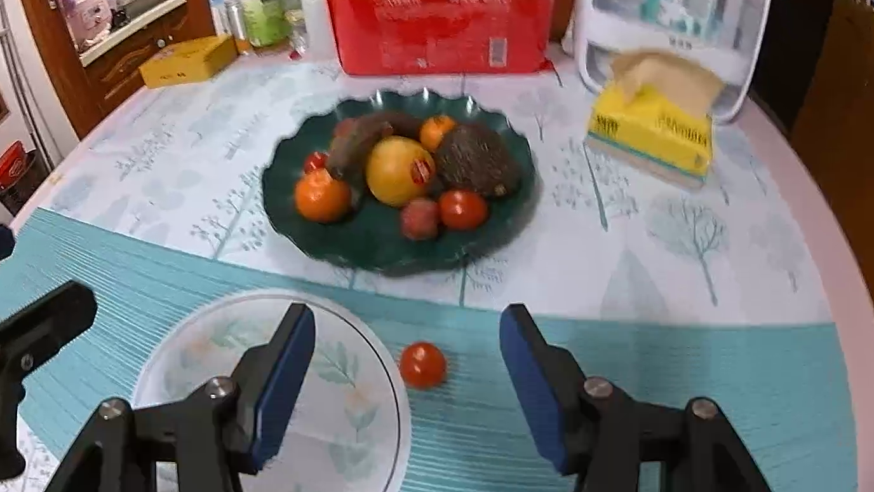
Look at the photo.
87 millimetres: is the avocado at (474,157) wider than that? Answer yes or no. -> No
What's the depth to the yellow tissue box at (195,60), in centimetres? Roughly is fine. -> 56 centimetres
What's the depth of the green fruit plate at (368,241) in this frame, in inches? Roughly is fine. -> 12 inches
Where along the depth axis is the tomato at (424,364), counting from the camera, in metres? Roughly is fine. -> 0.21 metres
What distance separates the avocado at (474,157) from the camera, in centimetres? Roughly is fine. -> 29 centimetres
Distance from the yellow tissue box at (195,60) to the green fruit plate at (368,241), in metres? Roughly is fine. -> 0.51 metres
